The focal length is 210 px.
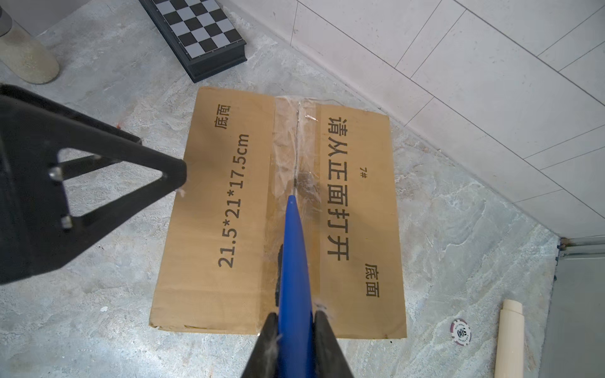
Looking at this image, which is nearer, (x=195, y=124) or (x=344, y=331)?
(x=344, y=331)

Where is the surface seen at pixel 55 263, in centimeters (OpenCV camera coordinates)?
(-10.7, 2.5, 9.6)

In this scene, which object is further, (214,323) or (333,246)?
(333,246)

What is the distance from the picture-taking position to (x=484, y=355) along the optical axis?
0.38 m

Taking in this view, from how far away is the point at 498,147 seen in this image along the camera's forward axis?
17.22 inches

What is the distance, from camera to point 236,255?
175mm

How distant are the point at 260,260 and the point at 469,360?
454 millimetres

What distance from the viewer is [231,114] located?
212 mm

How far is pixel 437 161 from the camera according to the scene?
0.48m

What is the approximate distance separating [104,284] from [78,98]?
0.31m

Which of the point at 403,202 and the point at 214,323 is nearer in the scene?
the point at 214,323

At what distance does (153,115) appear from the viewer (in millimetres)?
395

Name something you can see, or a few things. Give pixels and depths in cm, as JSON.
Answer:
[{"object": "poker chip", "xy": [460, 332], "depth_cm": 38.4}, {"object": "blue utility knife", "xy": [294, 258], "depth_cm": 10.9}, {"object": "black-and-white checkered board case", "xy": [199, 35], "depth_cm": 41.3}]

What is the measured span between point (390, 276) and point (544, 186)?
516 mm

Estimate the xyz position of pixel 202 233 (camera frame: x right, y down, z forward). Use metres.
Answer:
(-0.075, 0.023, 0.179)

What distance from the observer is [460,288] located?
40.9cm

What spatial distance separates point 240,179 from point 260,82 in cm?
34.3

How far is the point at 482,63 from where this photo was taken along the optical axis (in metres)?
0.35
